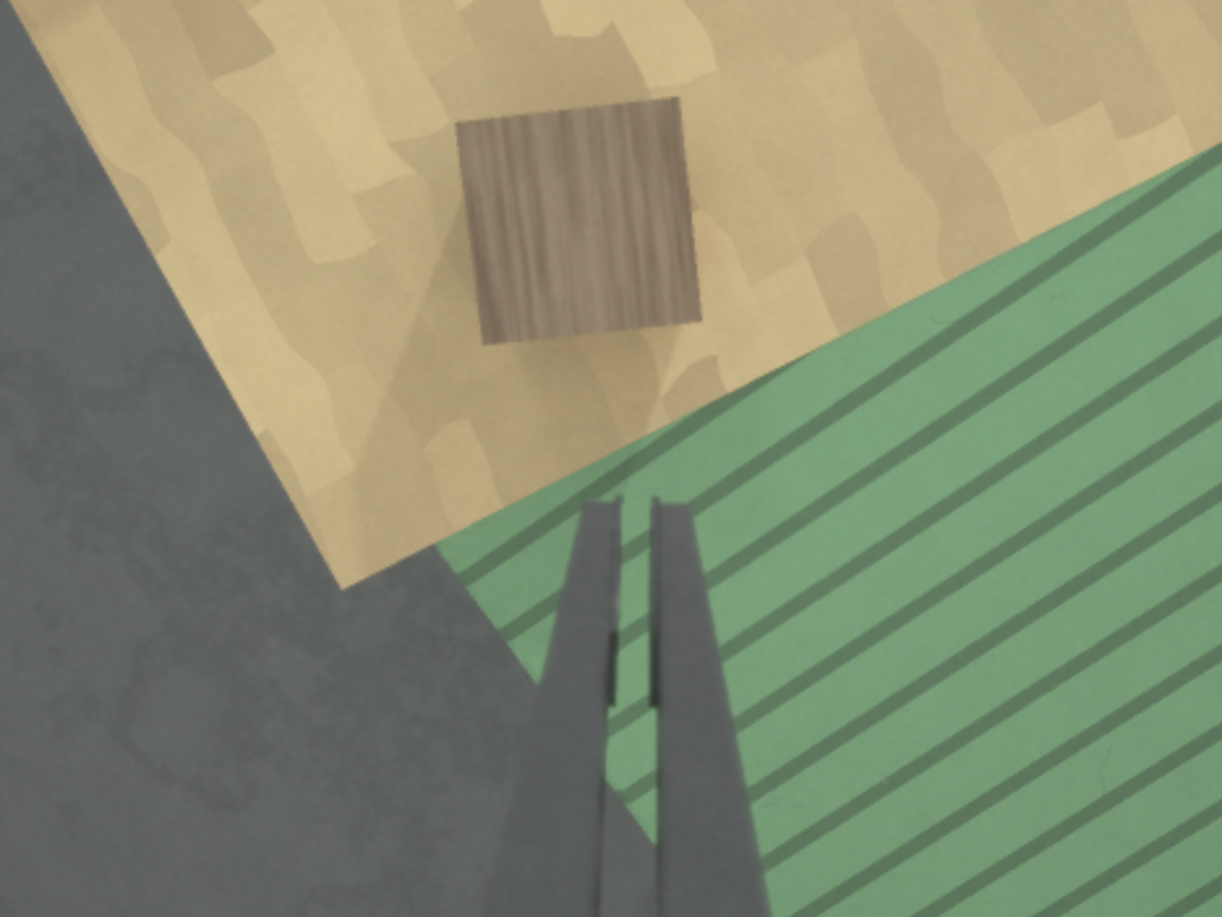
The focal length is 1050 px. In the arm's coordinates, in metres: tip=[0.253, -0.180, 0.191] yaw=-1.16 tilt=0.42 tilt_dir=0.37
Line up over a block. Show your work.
Block: at (580, 220)
Spot straight below the gripper: (631, 386)
Gap right in the picture ≈ -0.010 m
Gap up in the picture ≈ 0.036 m
Picture right, in the arm's axes = (cos(yaw), sin(yaw)) = (cos(-1.16), sin(-1.16)) = (0.399, -0.917)
Picture up, in the arm's axes = (-sin(yaw), cos(yaw)) = (0.917, 0.399)
Move = gap right × picture right + gap up × picture up = -0.010 × (0.399, -0.917) + 0.036 × (0.917, 0.399) = (0.029, 0.024) m
New position = tip + move = (0.253, -0.180) + (0.029, 0.024) = (0.282, -0.156) m
Distance to move = √(0.029² + 0.024²) = 0.038 m
Lined up before moving (within 0.02 m)? 0.038 ≥ 0.02, so no
